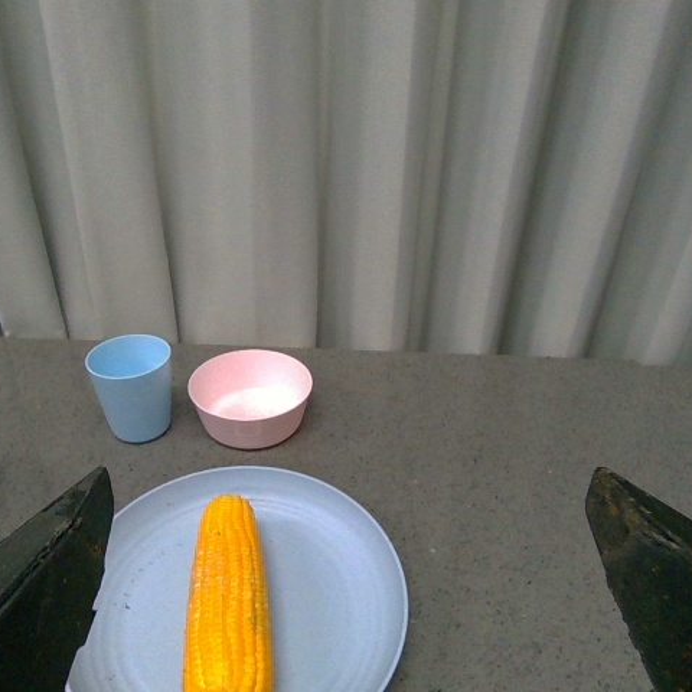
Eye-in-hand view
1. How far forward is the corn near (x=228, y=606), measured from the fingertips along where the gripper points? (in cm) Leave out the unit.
14.3
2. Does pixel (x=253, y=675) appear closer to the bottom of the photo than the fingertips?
yes
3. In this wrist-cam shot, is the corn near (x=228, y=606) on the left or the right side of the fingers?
left
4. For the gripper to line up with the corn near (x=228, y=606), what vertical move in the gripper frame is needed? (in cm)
down: 23.0
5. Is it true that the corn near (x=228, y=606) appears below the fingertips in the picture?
yes
